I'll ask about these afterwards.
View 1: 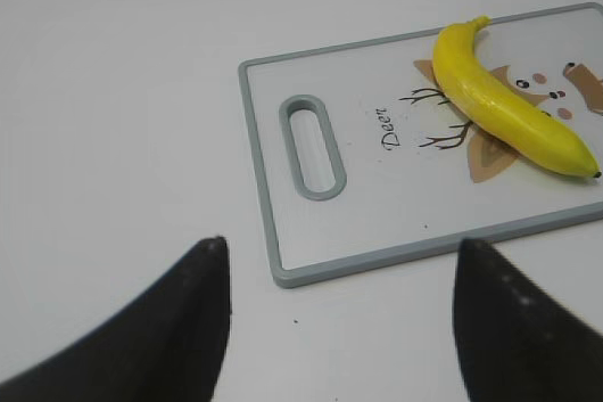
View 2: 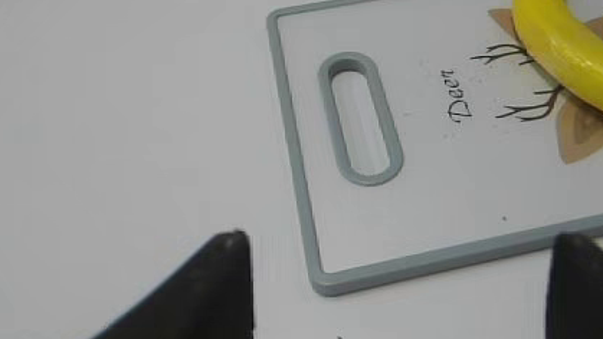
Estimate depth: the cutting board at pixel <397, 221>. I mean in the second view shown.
40.1 cm
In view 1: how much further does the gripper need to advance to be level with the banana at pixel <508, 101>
31.1 cm
